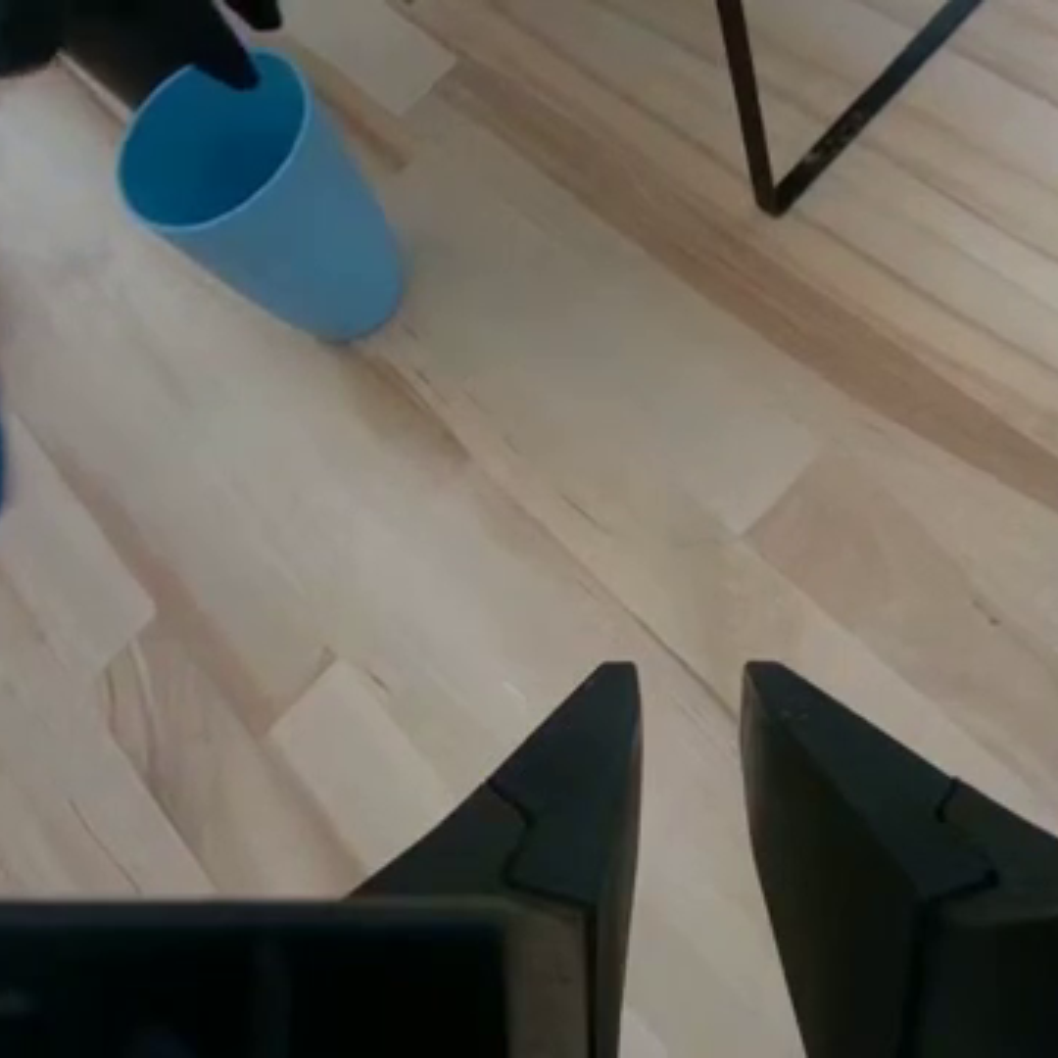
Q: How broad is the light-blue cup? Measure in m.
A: 0.071 meters.
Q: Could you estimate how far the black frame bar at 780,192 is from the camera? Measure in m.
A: 0.392 meters.
